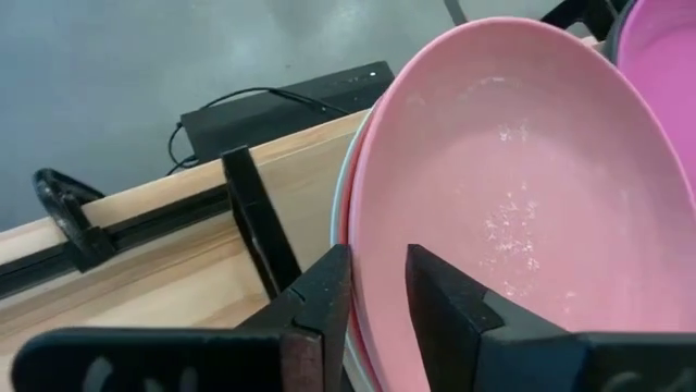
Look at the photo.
Of point <170, 176> and point <76, 70>, the more remote from the camera is point <76, 70>.
The vector from point <170, 176> to point <300, 160> has a length of 4.4 inches.
From the camera's viewpoint, the closer of point <564, 110> and point <300, 160> is point <564, 110>.
From where the picture was taken, point <61, 296> is about 10.3 inches away.
In this image, the depth of point <168, 320> is roughly 11.0 inches.
